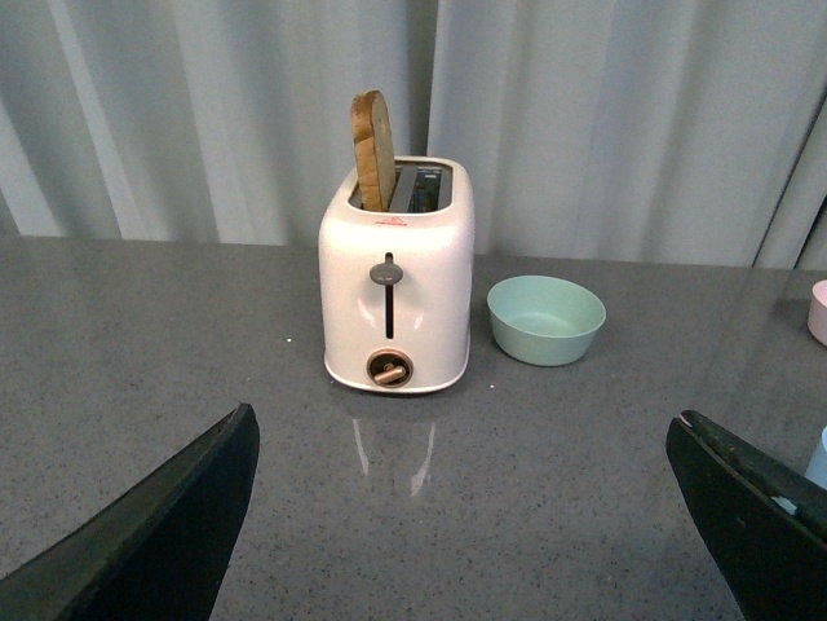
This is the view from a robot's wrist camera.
How far ahead, along the approach direction, is the bread slice at pixel [368, 110] from the gripper fingers?
Answer:
0.364 metres.
Do I correct left or right to get aligned with the bread slice at pixel [368, 110]?
Answer:
Left, as far as I can tell.
